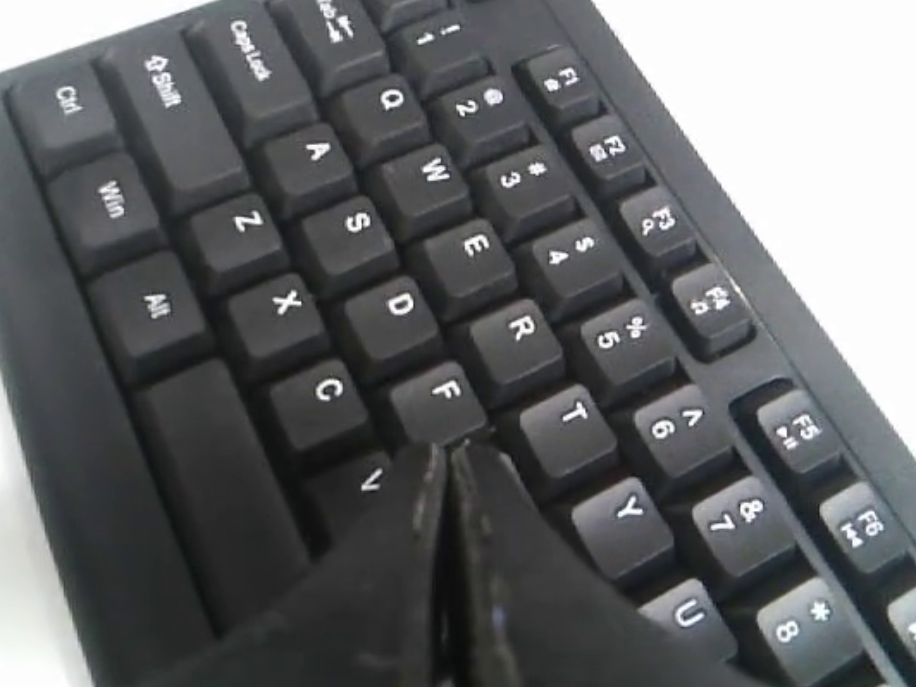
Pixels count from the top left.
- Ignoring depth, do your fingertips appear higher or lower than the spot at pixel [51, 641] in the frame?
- higher
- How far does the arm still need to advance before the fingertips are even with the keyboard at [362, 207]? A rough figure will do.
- 6 cm
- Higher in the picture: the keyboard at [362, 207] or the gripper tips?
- the keyboard at [362, 207]
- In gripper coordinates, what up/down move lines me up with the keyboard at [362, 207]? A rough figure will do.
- up by 3 cm
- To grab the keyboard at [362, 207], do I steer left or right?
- left
